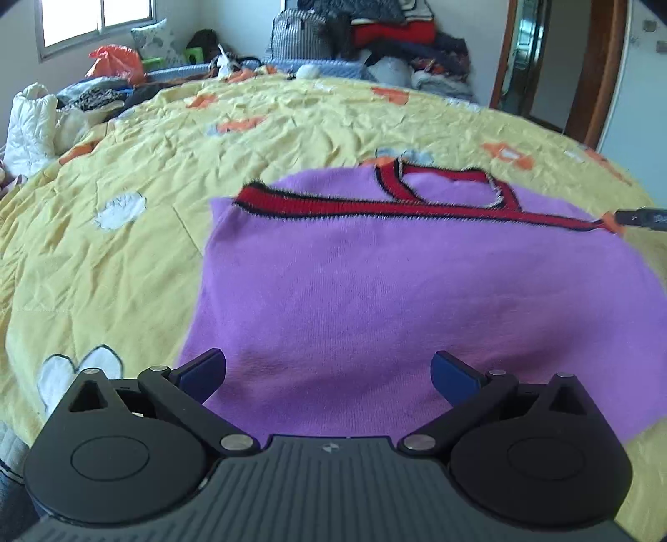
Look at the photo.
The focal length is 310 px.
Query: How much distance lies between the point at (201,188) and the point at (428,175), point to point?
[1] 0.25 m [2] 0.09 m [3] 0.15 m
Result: 1
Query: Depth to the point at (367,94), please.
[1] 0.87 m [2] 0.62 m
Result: 2
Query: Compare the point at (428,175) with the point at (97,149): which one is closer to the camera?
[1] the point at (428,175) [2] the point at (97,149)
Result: 1
